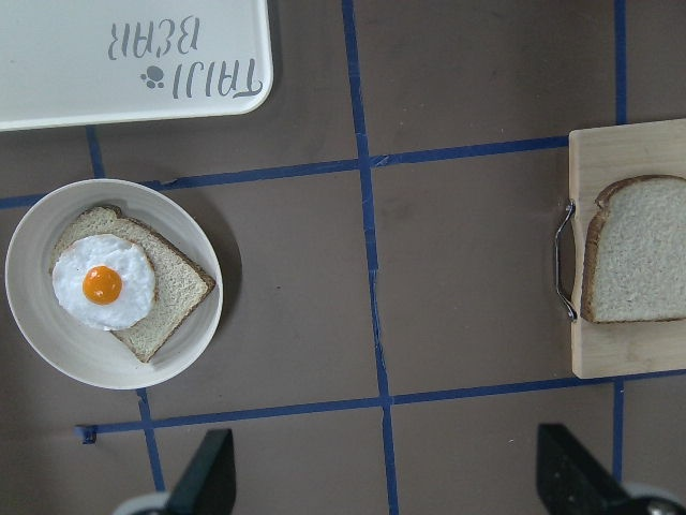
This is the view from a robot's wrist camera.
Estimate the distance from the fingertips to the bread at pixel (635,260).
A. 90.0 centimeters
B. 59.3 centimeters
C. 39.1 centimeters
C

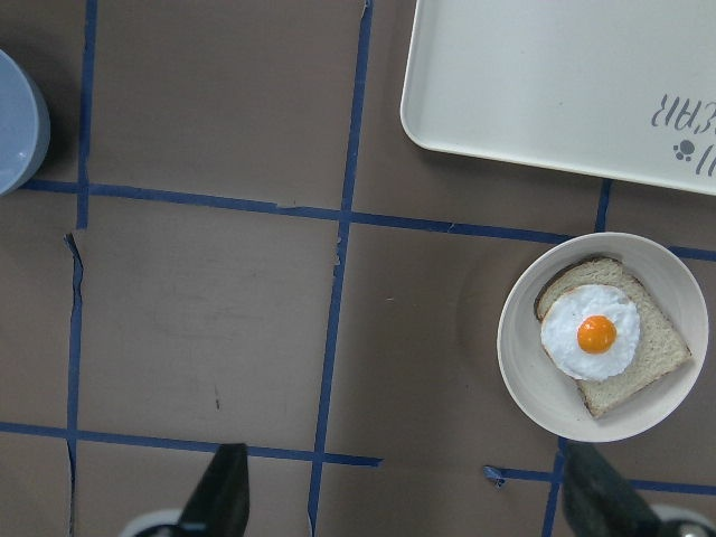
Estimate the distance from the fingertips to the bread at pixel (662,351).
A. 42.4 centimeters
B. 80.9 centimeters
A

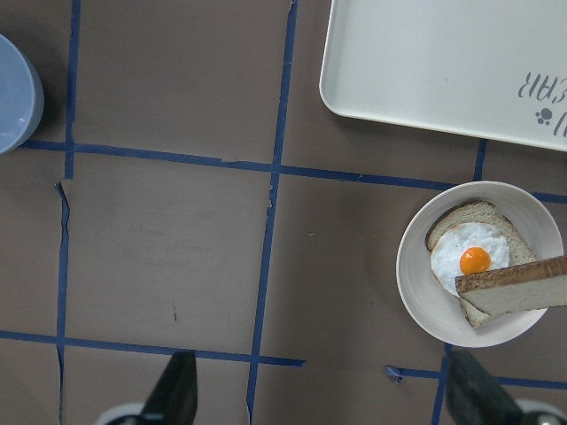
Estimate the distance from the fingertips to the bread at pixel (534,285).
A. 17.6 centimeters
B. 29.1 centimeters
B

